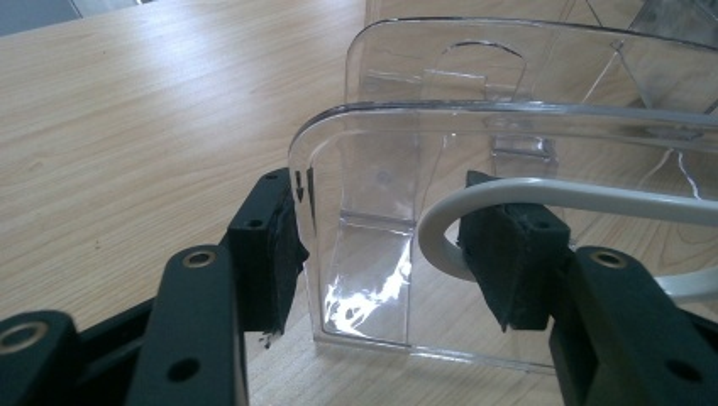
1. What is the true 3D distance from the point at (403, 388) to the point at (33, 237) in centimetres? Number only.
22.5
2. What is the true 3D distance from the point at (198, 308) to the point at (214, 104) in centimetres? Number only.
26.5
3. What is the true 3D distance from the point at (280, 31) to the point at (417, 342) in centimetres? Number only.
32.2
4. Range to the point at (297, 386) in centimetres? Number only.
16.9
